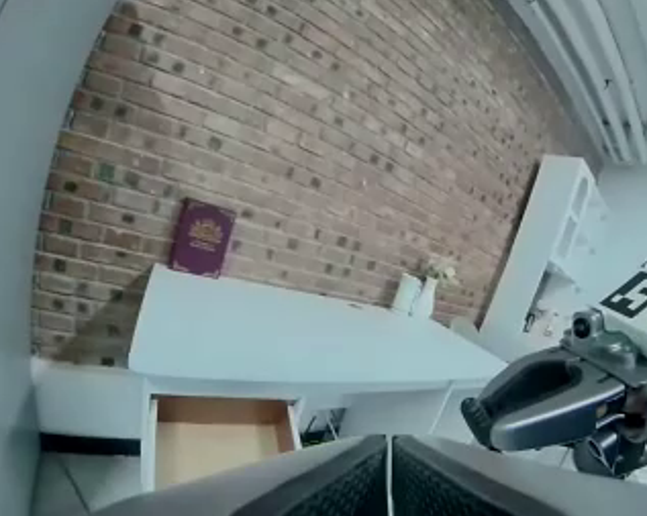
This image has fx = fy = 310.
Q: What's the z-distance of the drawer at (221,433) from the camera? Roughly is fine.
A: Estimated at 634 mm.
Q: What's the z-distance of point (150,168) from the camera? Roughly is fine.
A: Estimated at 879 mm.
Q: What's the z-distance of point (378,353) from the camera? Roughly is fine.
A: Estimated at 814 mm.
Q: What's the z-distance of point (354,429) from the camera? Roughly is fine.
A: Estimated at 1231 mm.
Q: What's the z-distance of point (372,288) from the camera? Roughly is fine.
A: Estimated at 1352 mm.
Q: What's the z-distance of point (221,62) from the camera? Roughly is fine.
A: Estimated at 883 mm.
Q: depth from camera for point (574,176)
Roughly is fine.
A: Around 1431 mm.
Q: Depth reading at point (443,266)? Roughly is fine.
A: Its depth is about 1318 mm.
